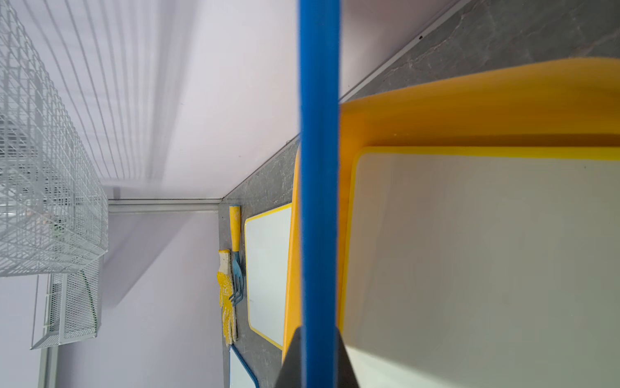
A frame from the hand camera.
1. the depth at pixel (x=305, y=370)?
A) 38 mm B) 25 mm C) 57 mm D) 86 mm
C
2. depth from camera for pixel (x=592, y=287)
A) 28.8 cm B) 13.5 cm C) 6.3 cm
B
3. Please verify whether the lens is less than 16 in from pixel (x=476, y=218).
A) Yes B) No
A
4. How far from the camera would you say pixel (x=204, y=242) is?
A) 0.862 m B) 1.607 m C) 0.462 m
A
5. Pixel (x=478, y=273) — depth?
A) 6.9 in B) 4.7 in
A
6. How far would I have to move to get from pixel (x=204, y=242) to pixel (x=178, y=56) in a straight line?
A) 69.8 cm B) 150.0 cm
A
